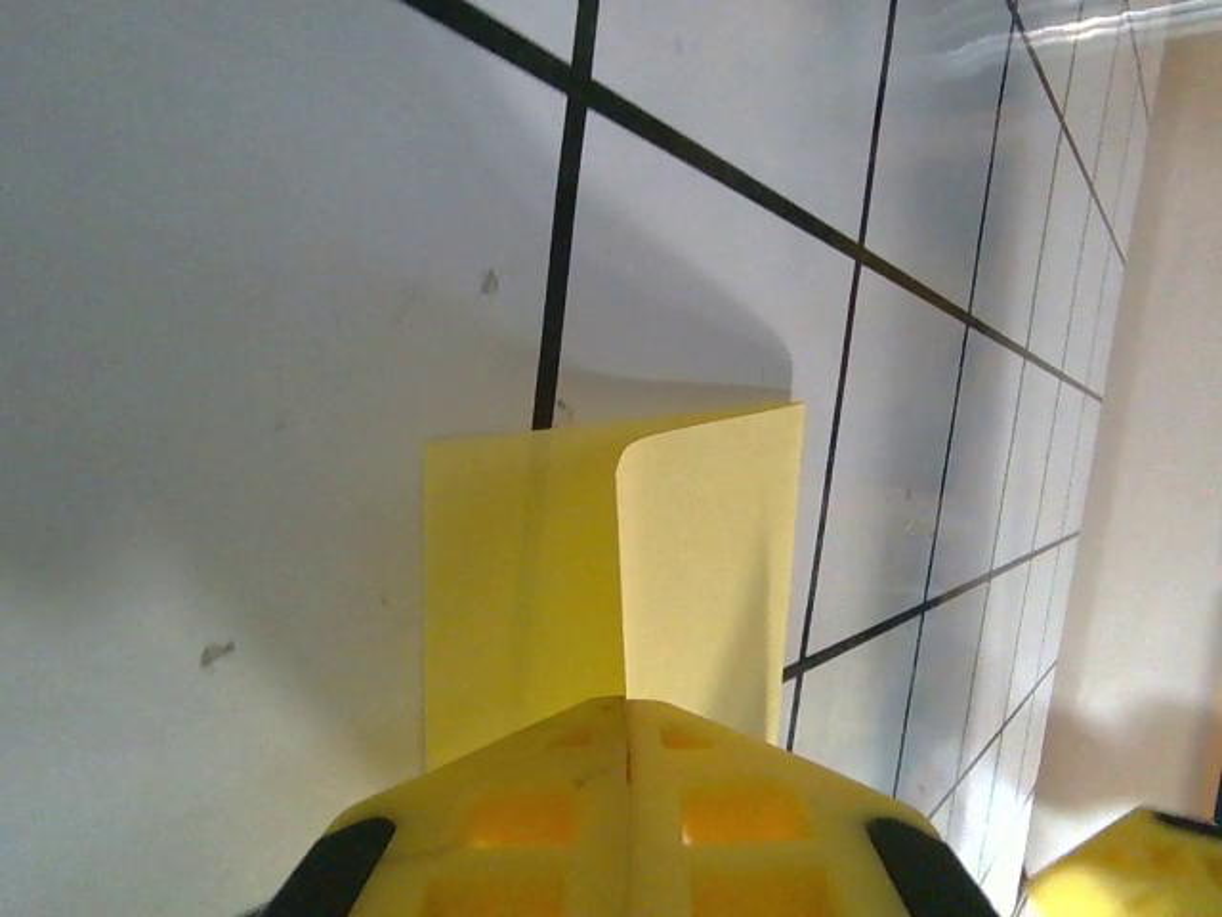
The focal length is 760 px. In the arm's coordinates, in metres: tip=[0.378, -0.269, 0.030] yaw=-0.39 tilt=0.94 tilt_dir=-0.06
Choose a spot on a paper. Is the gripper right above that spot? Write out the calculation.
Paper: pixel (573, 574)
Going straight down, the gripper lands at: (531, 701)
Offset right in the image ~ 0.008 m
Offset up in the image ~ 0.015 m
Image right, in the arm's axes = (cos(yaw), sin(yaw)) = (cos(-0.39), sin(-0.39)) = (0.925, -0.380)
Image up, in the arm's axes = (-sin(yaw), cos(yaw)) = (0.380, 0.925)
Move = offset right * image right + offset up * image up = 0.008 * (0.925, -0.380) + 0.015 * (0.380, 0.925) = (0.013, 0.011) m
Target = tip + move = (0.378, -0.269) + (0.013, 0.011) = (0.391, -0.258) m
Distance to move = sqrt(0.013**2 + 0.011**2) = 0.017 m
Lined up (within 0.02 m)? 0.017 < 0.02, so yes
